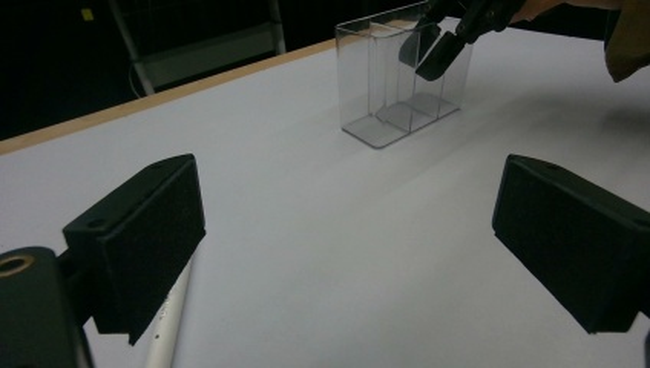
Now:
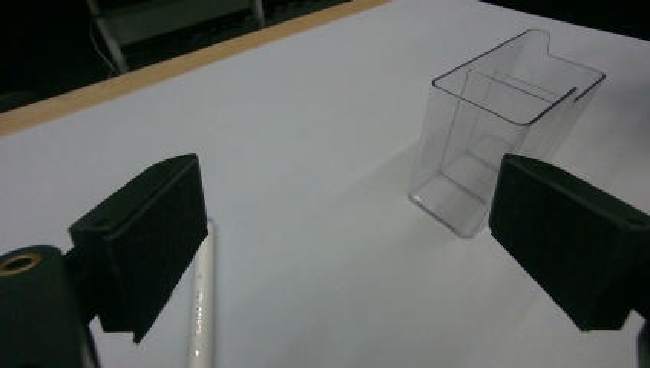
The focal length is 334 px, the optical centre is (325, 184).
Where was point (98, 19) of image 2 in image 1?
[136, 63]
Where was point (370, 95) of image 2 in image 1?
hidden
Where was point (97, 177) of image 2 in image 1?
[99, 180]
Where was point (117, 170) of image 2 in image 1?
[118, 175]
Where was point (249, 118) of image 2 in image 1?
[247, 129]
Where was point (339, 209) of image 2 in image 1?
[324, 207]
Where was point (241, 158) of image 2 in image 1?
[235, 163]
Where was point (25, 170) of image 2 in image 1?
[37, 176]
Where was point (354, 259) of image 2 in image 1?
[334, 254]
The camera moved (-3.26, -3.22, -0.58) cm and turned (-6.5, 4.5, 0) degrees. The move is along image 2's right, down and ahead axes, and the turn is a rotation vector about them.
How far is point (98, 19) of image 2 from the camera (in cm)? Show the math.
Match in image 1: (136, 63)
Lens distortion: small
With the camera's turn undone = (136, 63) rotated by (6.5, -4.5, 0) degrees = (89, 10)
Shift in x = 89 - 98 = -9 px, too small to triangulate
Depth by eye ~ 142.1 cm
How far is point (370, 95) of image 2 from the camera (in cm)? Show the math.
Match in image 1: hidden, so can't triangulate
Depth by eye ~ 38.8 cm
